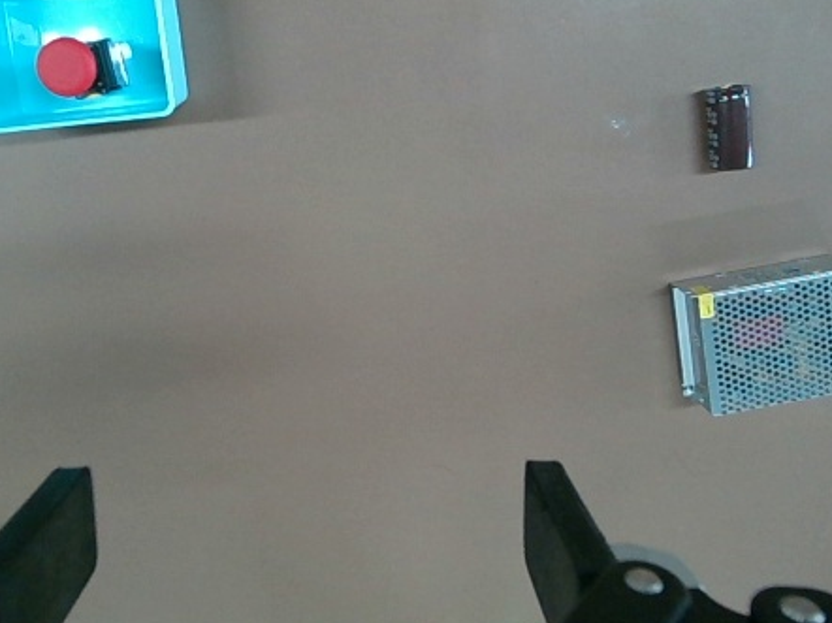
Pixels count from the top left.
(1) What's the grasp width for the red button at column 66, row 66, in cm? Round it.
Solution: Probably around 4 cm.
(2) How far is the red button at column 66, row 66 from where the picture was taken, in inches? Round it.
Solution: About 18 in from the camera.
